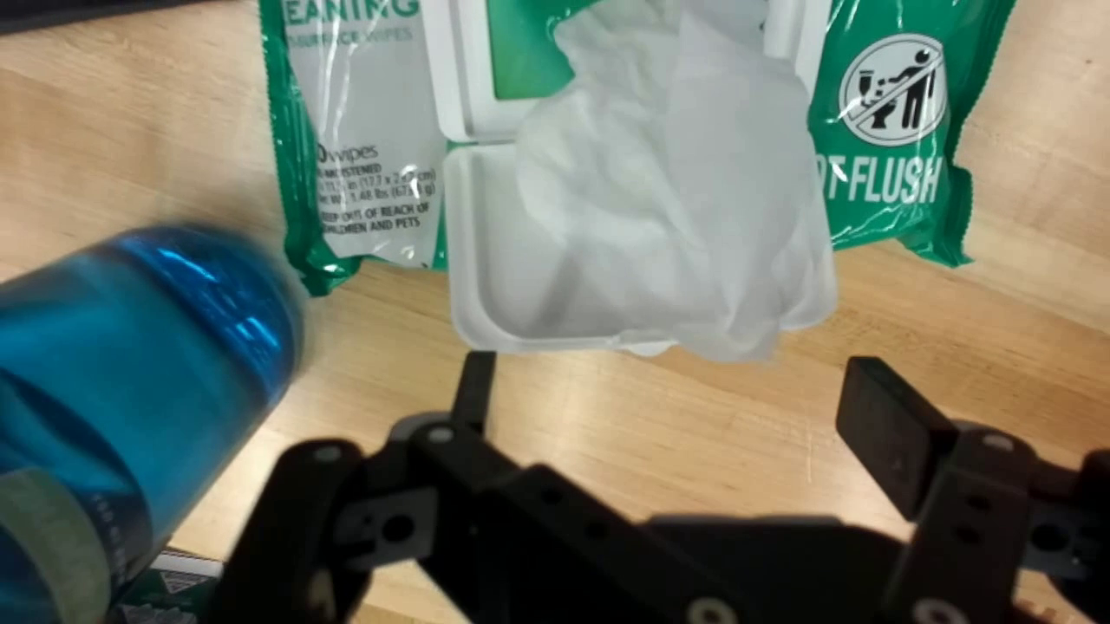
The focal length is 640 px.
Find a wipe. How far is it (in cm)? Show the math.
Position in the image: (669, 183)
Opposite edges: (524, 202), (814, 158)
Apparent size = √((814 - 524)² + (202 - 158)²) = 293 px
Real size ≈ 7.8 cm
Depth = focal length · real size / apparent size = 640 · 7.8 / 293 = 17.0 cm
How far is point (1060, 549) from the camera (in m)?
0.11
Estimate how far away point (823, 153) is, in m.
0.19
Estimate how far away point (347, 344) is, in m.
0.27
